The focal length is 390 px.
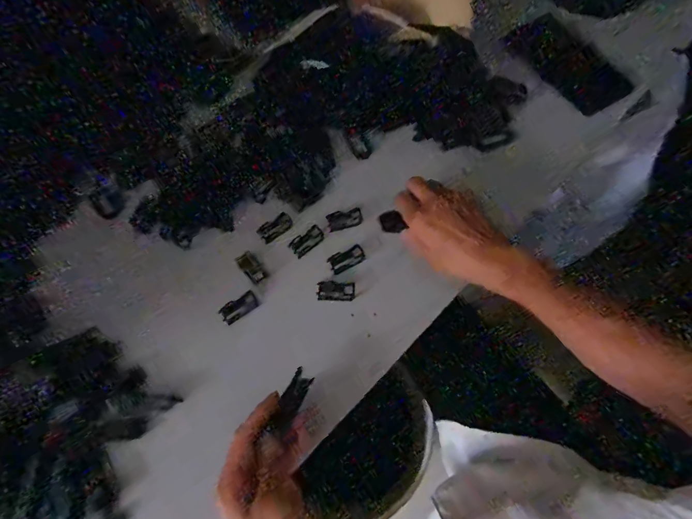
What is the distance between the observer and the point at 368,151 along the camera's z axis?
484 mm

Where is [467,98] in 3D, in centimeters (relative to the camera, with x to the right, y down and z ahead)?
(13.2, -17.5, 42.8)

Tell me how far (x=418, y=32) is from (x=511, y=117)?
13.6 centimetres

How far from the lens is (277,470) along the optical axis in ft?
0.987

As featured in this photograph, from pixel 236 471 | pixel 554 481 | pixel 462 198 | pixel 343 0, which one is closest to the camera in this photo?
pixel 236 471

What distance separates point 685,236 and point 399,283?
0.226 metres

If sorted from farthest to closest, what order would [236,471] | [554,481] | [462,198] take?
[462,198] > [554,481] > [236,471]

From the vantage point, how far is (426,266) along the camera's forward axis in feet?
1.312

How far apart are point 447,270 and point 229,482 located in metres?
0.263

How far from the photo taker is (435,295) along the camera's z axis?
0.397 m

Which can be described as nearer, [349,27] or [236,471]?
[236,471]

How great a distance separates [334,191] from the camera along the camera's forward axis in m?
0.487

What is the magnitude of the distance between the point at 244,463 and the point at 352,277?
198 millimetres

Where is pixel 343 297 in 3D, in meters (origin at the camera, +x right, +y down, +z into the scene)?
(-0.003, 0.039, 0.408)

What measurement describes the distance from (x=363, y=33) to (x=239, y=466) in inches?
17.53

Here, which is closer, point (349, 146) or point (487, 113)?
point (487, 113)

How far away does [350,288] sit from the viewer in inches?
16.11

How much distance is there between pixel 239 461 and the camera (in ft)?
0.925

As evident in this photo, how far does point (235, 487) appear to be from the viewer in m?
0.273

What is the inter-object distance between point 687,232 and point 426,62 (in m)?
0.295

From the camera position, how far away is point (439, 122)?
0.454m

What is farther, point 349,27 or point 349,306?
point 349,27

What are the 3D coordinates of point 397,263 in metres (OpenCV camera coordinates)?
(0.054, 0.005, 0.406)
